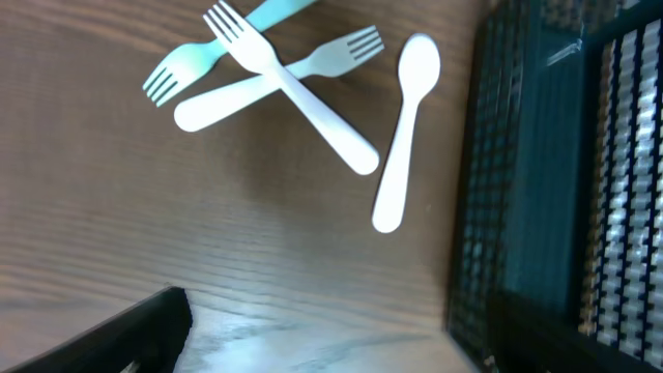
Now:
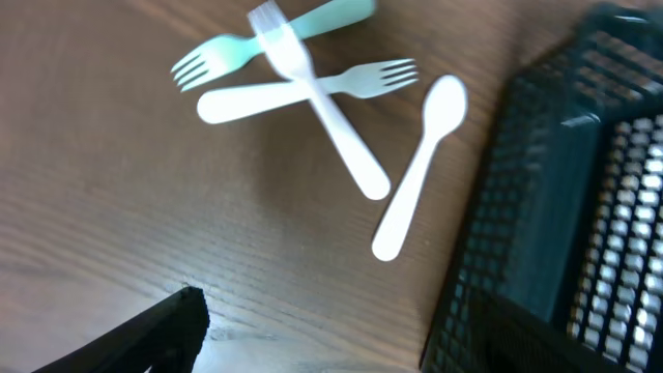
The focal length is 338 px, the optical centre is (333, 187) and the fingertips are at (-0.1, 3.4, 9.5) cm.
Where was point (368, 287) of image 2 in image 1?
[377, 261]
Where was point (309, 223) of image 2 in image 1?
[306, 210]
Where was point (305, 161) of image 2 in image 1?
[290, 150]
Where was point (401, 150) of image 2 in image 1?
[384, 120]
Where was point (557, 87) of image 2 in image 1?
[523, 23]
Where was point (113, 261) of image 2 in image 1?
[127, 282]
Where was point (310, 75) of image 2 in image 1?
[277, 64]
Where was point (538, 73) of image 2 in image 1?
[504, 12]
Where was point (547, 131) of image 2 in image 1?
[521, 67]
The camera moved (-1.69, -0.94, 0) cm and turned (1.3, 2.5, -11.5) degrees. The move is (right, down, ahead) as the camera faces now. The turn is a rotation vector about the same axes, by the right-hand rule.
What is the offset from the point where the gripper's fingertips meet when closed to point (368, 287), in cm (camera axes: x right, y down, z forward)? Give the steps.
In image 1: (377, 261)
Lens distortion: small
Without the rotation = (377, 261) rotated by (-1.3, -2.5, 11.5) degrees = (346, 275)
Disparity in x = 346 - 368 = -22 px
Pixels from centre = 346 - 333 = 13 px
Depth = (focal length × move right - pixels from centre × move ahead) / disparity = (338 × (-1.69) - 13 × 0) / (-22) = (-571.22 - 0) / (-22) = -571.22 / (-22) = 26.0 cm
Right of the camera = (x - centre x) × depth / focal length = (368 - 333) × 26.0 / 338 = 2.7 cm
Down from the camera = (y - centre y) × depth / focal length = (287 - 187) × 26.0 / 338 = 7.7 cm
From the fingertips = (right, down, depth) - fingertips = (2.7, 7.7, 26.0) - (-0.1, 3.4, 9.5) = (2.8, 4.3, 16.5) cm
Between the fingers? no
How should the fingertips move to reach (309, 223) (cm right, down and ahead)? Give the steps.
In image 1: (306, 210)
Lens distortion: small
Without the rotation = (306, 210) rotated by (-1.3, -2.5, 11.5) degrees = (286, 210)
Disparity in x = 286 - 309 = -23 px
Pixels from centre = 286 - 333 = -47 px
Depth = (focal length × move right - pixels from centre × move ahead) / disparity = (338 × (-1.69) - (-47) × 0) / (-23) = (-571.22 - 0) / (-23) = -571.22 / (-23) = 24.8 cm
Right of the camera = (x - centre x) × depth / focal length = (309 - 333) × 24.8 / 338 = -1.8 cm
Down from the camera = (y - centre y) × depth / focal length = (223 - 187) × 24.8 / 338 = 2.6 cm
From the fingertips = (right, down, depth) - fingertips = (-1.8, 2.6, 24.8) - (-0.1, 3.4, 9.5) = (-1.7, -0.8, 15.3) cm
Between the fingers? no
